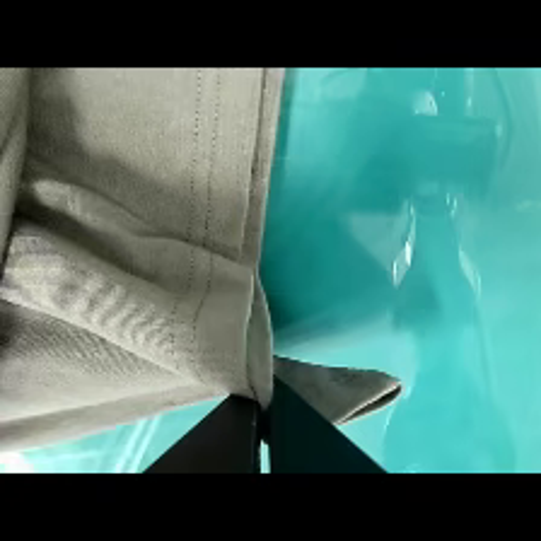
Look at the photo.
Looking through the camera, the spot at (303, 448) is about 14 cm away.
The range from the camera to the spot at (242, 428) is 15 cm.
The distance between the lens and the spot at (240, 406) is 17 cm.
